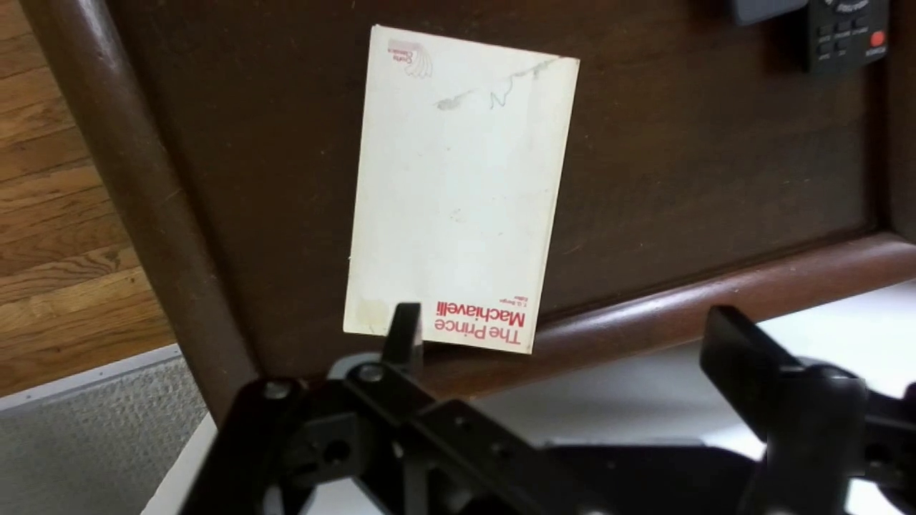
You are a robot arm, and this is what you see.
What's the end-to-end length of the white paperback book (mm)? The true length of the white paperback book, not its pixel size, is 189 millimetres.
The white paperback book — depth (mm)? The white paperback book appears at a camera distance of 327 millimetres.
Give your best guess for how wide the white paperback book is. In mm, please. From the image, the width of the white paperback book is estimated at 125 millimetres.
